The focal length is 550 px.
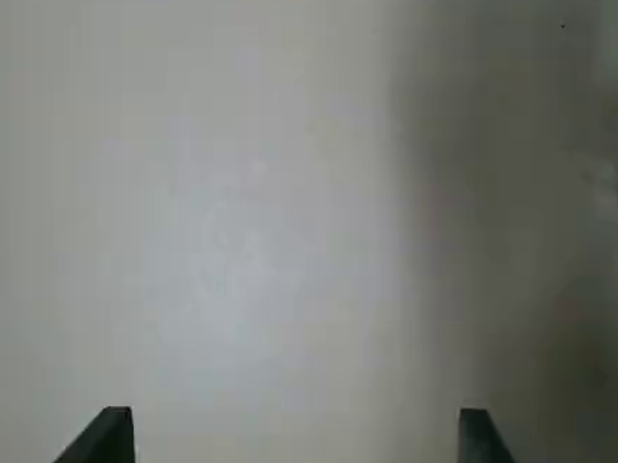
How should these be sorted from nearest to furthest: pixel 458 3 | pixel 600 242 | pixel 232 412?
pixel 458 3 < pixel 600 242 < pixel 232 412

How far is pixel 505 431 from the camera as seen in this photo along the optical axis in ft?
2.083

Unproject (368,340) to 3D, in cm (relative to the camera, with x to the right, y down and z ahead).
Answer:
(6.8, 12.3, 62.3)

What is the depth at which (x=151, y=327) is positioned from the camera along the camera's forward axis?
2.068 feet

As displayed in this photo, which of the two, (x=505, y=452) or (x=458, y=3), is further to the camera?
(x=458, y=3)

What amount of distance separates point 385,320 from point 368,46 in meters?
0.296

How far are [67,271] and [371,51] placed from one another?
0.409 m

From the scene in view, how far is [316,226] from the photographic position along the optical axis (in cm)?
60.3

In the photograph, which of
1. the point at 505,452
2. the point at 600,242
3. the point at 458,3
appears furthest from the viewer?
the point at 600,242

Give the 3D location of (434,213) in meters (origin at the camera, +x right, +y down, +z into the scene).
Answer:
(0.136, -0.019, 0.595)

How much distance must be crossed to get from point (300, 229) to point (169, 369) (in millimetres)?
224

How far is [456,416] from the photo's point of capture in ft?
2.085

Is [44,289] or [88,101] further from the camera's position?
[44,289]

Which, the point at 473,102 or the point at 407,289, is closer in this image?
the point at 473,102

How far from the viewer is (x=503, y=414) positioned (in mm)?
632

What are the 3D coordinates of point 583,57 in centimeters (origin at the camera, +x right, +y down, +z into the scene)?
(28.5, -18.1, 56.1)

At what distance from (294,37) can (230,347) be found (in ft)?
1.133

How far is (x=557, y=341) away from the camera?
0.614 meters

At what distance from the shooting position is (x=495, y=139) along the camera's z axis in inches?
22.79

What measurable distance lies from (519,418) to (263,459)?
306mm

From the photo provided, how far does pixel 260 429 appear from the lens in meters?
0.647

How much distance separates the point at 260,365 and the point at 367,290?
5.93 inches

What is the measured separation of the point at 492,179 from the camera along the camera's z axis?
0.586 metres
